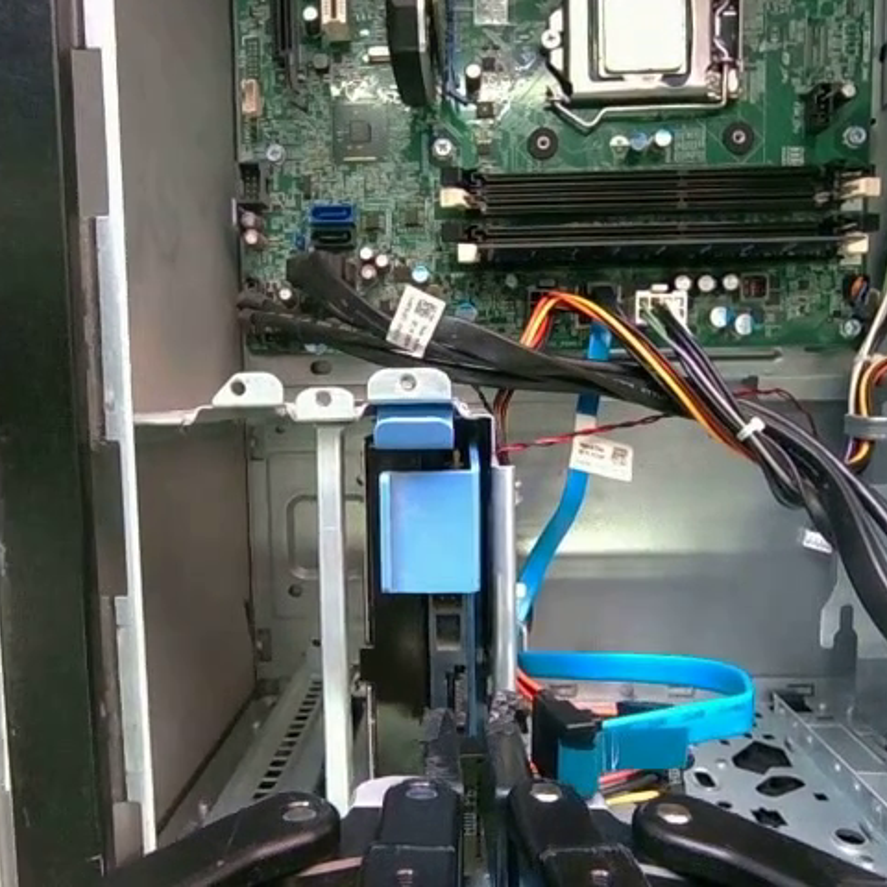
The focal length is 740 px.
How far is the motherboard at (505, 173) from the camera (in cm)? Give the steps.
True size ≈ 23.6 cm
Edges: (241, 173), (873, 173)
Size in pixels = 873 - 241 = 632 px
Depth = focal length × true size / size in pixels = 740 × 23.6 / 632 = 27.6 cm
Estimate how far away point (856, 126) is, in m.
0.276
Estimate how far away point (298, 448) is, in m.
0.310
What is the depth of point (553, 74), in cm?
28.0
